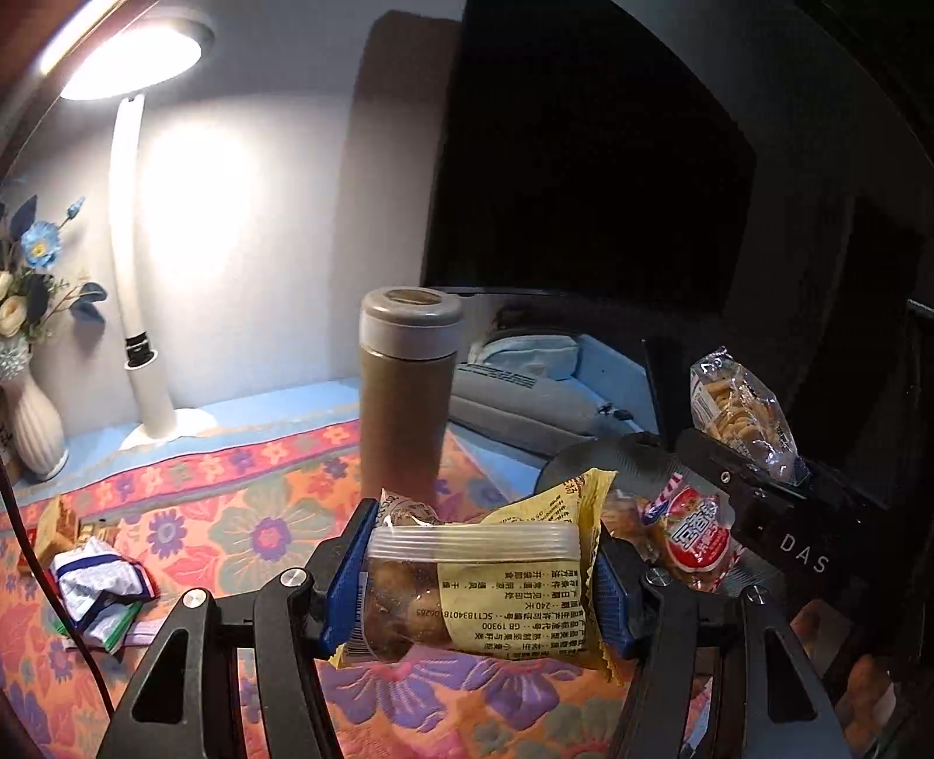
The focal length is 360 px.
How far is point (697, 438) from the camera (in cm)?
14.6
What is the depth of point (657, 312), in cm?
85.2
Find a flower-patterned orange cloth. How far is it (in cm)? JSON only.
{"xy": [234, 526], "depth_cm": 27.0}
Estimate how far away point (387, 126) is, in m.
0.342
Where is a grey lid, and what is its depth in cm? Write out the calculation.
Location: (410, 336)
Edge pixels: (361, 321), (460, 325)
Size in the image = √((460 - 361)² + (325 - 321)²) = 99 px
True size ≈ 6.4 cm
Distance from the camera = focal length · true size / size in the image = 360 · 6.4 / 99 = 23.3 cm
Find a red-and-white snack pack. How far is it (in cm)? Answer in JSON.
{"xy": [695, 538], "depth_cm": 23.6}
